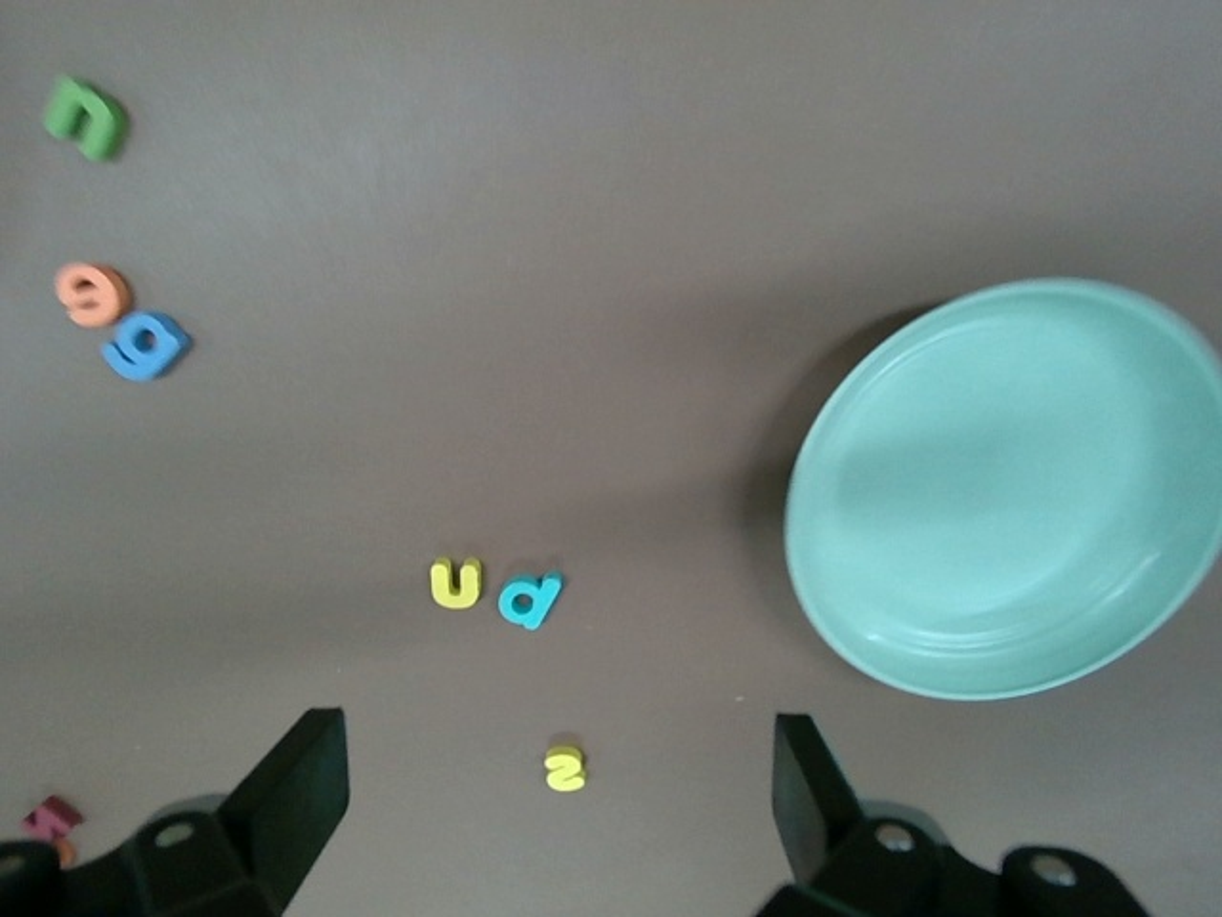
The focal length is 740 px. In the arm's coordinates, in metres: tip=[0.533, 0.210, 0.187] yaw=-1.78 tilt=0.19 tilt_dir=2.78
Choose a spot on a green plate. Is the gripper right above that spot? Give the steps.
Green plate: at (1003, 488)
Where the gripper would land: (600, 465)
Gap right in the image ≈ 0.188 m
Gap up in the image ≈ -0.011 m
Image right, in the arm's axes = (cos(yaw), sin(yaw)) = (cos(-1.78), sin(-1.78)) = (-0.208, -0.978)
Image up, in the arm's axes = (-sin(yaw), cos(yaw)) = (0.978, -0.208)
Move = gap right · image right + gap up · image up = 0.188 · (-0.208, -0.978) + (-0.011) · (0.978, -0.208) = (-0.050, -0.182) m
New position = tip + move = (0.533, 0.210) + (-0.050, -0.182) = (0.483, 0.028) m
Distance to move = √((-0.050)² + (-0.182)²) = 0.189 m
Lined up (within 0.02 m)? 0.189 ≥ 0.02, so no
